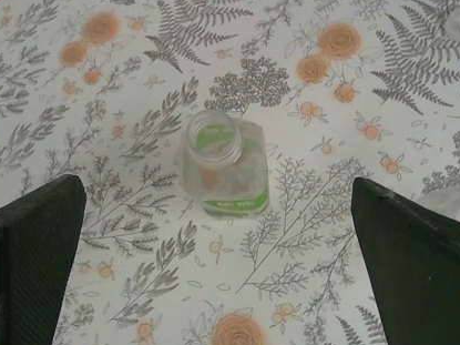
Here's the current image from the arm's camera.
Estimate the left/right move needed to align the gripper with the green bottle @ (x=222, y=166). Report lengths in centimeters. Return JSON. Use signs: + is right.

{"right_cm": 0.4}

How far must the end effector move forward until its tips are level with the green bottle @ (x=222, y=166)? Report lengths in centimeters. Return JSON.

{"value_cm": 6.7}

